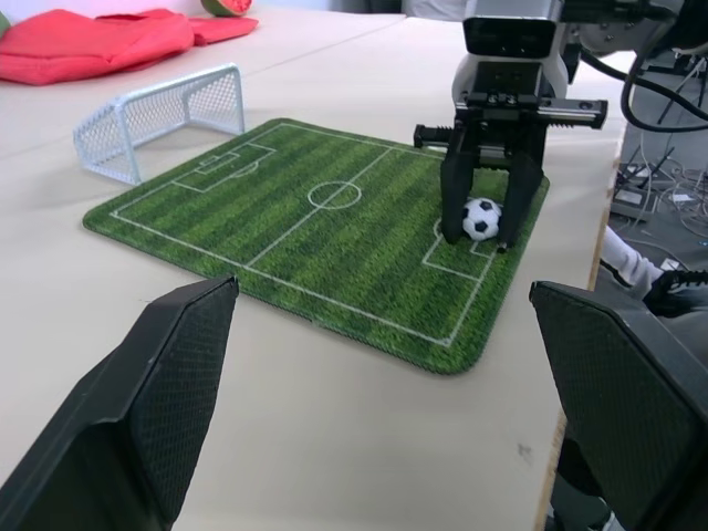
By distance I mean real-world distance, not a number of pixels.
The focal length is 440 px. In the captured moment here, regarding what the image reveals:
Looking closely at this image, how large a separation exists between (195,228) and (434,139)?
15.4cm

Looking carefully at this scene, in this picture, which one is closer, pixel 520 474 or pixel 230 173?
pixel 520 474

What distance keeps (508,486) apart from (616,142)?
31.4 cm

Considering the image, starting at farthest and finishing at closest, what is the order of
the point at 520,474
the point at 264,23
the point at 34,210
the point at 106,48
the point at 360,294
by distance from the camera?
the point at 264,23 → the point at 106,48 → the point at 34,210 → the point at 360,294 → the point at 520,474

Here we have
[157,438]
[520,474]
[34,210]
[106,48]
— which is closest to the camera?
[157,438]

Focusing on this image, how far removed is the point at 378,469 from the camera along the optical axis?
13.0cm

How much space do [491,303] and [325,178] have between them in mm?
146

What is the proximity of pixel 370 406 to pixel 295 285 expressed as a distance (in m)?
0.070

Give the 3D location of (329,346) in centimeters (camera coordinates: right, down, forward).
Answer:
(-0.9, 3.1, 17.0)

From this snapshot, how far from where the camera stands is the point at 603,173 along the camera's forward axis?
297mm

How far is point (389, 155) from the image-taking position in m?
0.315

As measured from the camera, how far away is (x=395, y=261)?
8.29 inches

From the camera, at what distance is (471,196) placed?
265 mm

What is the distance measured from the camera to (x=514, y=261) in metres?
0.211

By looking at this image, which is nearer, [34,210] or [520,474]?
[520,474]

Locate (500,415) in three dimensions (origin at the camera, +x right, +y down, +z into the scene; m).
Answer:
(0.049, 0.050, 0.145)

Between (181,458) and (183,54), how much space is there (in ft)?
2.101

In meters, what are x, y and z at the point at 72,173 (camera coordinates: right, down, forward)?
(-0.197, -0.066, 0.304)

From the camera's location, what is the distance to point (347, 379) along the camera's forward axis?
0.157 metres

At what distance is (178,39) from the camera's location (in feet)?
1.857

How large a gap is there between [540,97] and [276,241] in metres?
0.163

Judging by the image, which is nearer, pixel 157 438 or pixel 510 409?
pixel 157 438

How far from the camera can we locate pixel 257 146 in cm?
33.1
